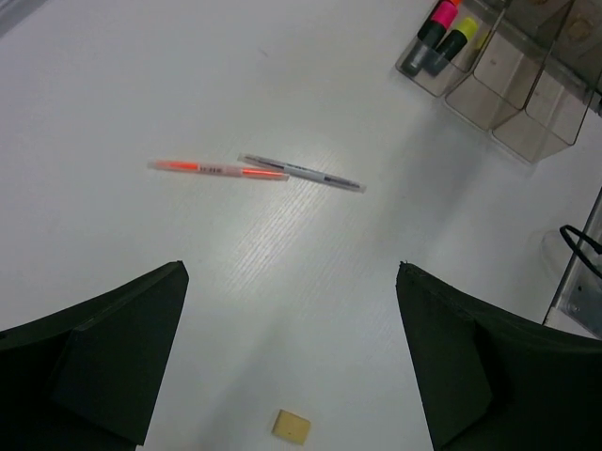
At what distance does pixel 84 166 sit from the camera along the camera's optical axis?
0.38 metres

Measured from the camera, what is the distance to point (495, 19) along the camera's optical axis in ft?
1.79

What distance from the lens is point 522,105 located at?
17.56 inches

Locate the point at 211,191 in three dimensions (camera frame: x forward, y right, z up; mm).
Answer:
(406, -103, 38)

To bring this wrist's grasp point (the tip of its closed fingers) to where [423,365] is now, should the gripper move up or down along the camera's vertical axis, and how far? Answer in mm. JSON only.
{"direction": "down", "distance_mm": 26}

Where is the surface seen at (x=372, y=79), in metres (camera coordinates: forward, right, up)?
(0.481, 0.088, 0.192)

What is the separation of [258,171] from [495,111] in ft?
1.01

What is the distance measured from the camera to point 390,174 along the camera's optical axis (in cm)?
45.8

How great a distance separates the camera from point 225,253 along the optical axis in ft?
1.30

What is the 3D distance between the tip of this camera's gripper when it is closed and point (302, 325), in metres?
0.26

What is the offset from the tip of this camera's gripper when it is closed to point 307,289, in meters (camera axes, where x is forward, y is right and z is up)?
(0.257, 0.009, -0.052)

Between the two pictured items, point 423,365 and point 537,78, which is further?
point 537,78

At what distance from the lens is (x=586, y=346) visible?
64 millimetres

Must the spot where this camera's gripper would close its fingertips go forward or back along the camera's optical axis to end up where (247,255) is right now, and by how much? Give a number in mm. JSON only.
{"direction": "forward", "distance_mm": 251}

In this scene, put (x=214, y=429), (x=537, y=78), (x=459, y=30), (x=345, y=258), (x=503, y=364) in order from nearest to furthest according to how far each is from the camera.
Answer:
(x=503, y=364) → (x=214, y=429) → (x=345, y=258) → (x=537, y=78) → (x=459, y=30)

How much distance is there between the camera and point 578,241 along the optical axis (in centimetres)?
49.8

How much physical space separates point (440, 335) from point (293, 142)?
365mm

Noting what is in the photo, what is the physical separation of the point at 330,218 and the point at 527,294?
27.3 centimetres

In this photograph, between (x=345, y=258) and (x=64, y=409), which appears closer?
(x=64, y=409)

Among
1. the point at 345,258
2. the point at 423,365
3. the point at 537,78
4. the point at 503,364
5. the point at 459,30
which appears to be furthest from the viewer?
the point at 459,30

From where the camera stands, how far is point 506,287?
46.1 cm

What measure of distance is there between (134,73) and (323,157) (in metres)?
0.24

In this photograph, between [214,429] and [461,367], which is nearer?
[461,367]

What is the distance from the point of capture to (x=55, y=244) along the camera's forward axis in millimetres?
362

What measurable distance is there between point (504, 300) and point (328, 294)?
228 mm

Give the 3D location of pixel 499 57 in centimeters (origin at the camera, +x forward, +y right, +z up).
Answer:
(53.6, 28.7, 24.7)

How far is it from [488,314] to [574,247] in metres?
0.51
